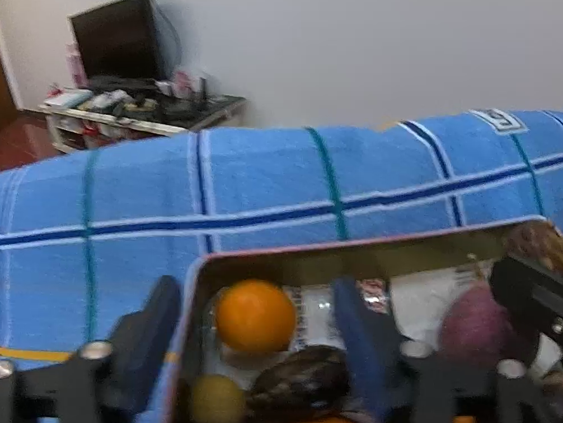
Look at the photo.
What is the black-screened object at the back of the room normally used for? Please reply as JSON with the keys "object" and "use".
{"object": "television or monitor", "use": "watching video or viewing images on a screen"}
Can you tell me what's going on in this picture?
A dark gripper is over a tray holding an orange, a purple onion-like item and other produce, with a checked cloth behind it and a screen on a cluttered low table in the background.
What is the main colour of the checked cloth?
The checked cloth is mainly blue.
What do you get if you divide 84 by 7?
84 divided by 7 is 12.
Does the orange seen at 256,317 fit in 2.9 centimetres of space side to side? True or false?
False
